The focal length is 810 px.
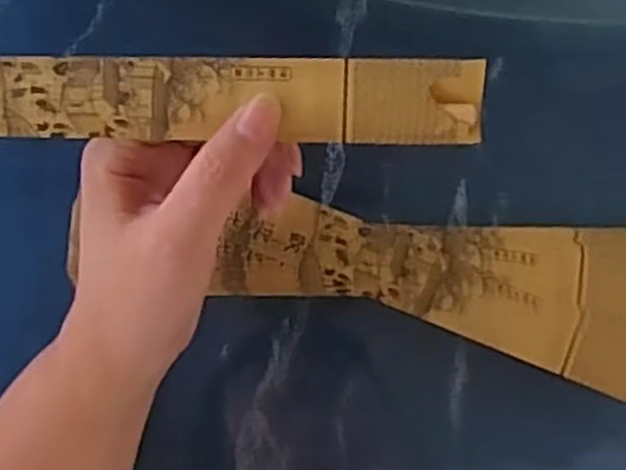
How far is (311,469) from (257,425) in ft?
1.31

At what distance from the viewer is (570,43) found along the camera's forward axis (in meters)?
0.38

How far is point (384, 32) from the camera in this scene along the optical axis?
0.38 m

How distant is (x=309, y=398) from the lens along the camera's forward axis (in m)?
0.76

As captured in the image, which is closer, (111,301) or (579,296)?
(111,301)

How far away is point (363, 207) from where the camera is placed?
0.37 m

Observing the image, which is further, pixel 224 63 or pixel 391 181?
pixel 391 181

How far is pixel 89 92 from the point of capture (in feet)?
0.87

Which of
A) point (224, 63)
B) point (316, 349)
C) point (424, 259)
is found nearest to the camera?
point (224, 63)

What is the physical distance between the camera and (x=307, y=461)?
74.5 centimetres

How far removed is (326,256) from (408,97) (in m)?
0.11

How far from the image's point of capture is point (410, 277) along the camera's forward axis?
13.98 inches

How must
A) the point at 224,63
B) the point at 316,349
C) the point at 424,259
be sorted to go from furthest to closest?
the point at 316,349
the point at 424,259
the point at 224,63

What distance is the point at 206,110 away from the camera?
0.872ft

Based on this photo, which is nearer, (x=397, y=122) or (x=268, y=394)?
(x=397, y=122)

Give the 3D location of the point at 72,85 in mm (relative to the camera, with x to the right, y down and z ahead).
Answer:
(-82, -51, 265)

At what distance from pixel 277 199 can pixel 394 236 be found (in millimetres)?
81

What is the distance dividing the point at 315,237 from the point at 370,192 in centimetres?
3.8

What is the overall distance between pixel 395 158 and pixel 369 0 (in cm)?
7.7

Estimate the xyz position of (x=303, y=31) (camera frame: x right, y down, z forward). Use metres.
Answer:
(-0.005, -0.097, 0.381)

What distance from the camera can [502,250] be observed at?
0.36 meters

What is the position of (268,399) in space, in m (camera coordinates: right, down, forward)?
(-0.021, 0.073, 0.368)

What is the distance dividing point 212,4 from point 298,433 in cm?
47.0
